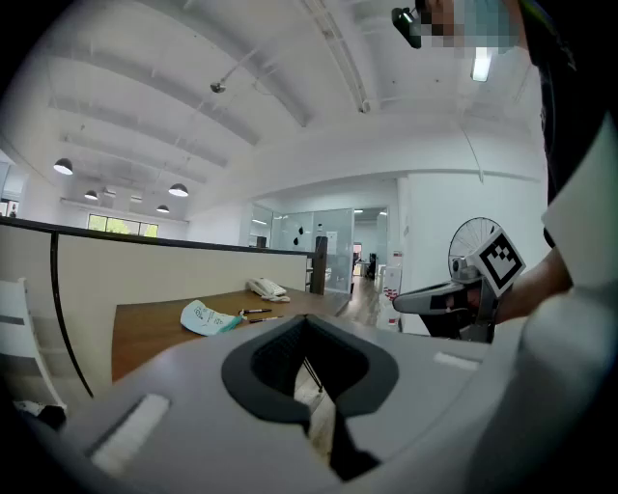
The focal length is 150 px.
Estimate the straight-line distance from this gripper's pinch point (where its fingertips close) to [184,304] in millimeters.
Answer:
722

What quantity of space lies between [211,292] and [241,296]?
0.553 ft

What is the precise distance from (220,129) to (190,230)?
12.134 feet

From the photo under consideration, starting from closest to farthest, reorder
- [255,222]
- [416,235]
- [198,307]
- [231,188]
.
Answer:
[198,307]
[416,235]
[231,188]
[255,222]

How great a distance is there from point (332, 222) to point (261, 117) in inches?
129.49

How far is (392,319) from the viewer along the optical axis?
5.445ft

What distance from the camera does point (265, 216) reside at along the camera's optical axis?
4.649 metres

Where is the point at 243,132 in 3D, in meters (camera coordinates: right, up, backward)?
(-1.507, 2.729, -2.870)

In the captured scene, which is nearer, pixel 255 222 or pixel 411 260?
pixel 411 260

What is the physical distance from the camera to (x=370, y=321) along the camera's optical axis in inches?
84.55

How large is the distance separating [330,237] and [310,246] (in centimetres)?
68.5

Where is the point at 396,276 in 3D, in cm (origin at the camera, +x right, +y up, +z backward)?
(177.1, -62.8, -254.7)

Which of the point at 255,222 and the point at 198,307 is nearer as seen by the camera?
the point at 198,307

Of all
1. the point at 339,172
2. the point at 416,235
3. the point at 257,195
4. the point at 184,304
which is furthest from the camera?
the point at 257,195

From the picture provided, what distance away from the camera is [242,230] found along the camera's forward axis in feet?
12.253

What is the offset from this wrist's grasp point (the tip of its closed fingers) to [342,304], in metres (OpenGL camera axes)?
(0.197, -0.286, -0.662)

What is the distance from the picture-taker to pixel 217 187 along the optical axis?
3.984m

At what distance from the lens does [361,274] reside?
4175mm

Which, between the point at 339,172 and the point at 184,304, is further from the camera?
the point at 339,172

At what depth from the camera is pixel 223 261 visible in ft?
2.534

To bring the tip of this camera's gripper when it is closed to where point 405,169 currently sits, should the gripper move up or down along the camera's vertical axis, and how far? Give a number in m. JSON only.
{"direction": "up", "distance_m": 1.115}

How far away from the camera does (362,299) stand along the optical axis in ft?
10.478

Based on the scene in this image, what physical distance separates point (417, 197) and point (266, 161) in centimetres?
309.9

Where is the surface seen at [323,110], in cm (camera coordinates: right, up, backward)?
(35.5, 262.4, -223.4)

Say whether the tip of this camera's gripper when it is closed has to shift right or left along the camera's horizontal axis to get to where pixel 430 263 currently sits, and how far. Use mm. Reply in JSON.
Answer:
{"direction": "right", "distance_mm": 1480}

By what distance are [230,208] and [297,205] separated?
83.89 inches

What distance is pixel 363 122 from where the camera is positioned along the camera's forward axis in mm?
2075
